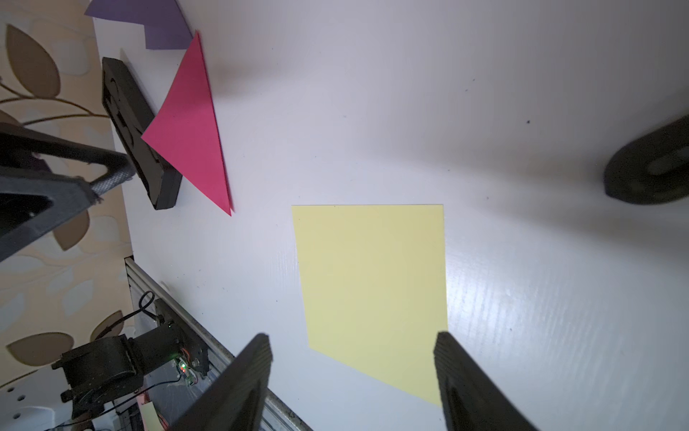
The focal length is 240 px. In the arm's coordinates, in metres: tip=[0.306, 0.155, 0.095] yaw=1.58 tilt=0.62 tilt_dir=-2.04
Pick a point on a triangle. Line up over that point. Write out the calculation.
Triangle: pixel (194, 130)
Going straight down, the gripper lands at: (417, 268)
Offset right in the image ≈ -0.265 m
Offset up in the image ≈ 0.098 m
Image right, in the arm's axes = (cos(yaw), sin(yaw)) = (cos(1.58), sin(1.58)) = (-0.009, 1.000)
Image up, in the arm's axes = (-sin(yaw), cos(yaw)) = (-1.000, -0.009)
Move = offset right · image right + offset up · image up = -0.265 · (-0.009, 1.000) + 0.098 · (-1.000, -0.009) = (-0.096, -0.266) m
Goal = tip + move = (0.306, 0.155) + (-0.096, -0.266) = (0.210, -0.111) m
Distance to move = √((-0.096)² + (-0.266)²) = 0.283 m
Already lined up (within 0.02 m)? 0.283 ≥ 0.02, so no
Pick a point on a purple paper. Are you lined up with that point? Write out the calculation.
Purple paper: pixel (149, 22)
Going straight down, the gripper lands at: (417, 268)
Offset right in the image ≈ -0.336 m
Offset up in the image ≈ 0.218 m
Image right, in the arm's axes = (cos(yaw), sin(yaw)) = (cos(1.58), sin(1.58)) = (-0.009, 1.000)
Image up, in the arm's axes = (-sin(yaw), cos(yaw)) = (-1.000, -0.009)
Move = offset right · image right + offset up · image up = -0.336 · (-0.009, 1.000) + 0.218 · (-1.000, -0.009) = (-0.215, -0.338) m
Goal = tip + move = (0.306, 0.155) + (-0.215, -0.338) = (0.091, -0.183) m
Distance to move = √((-0.215)² + (-0.338)²) = 0.401 m
Lined up (within 0.02 m)? 0.401 ≥ 0.02, so no
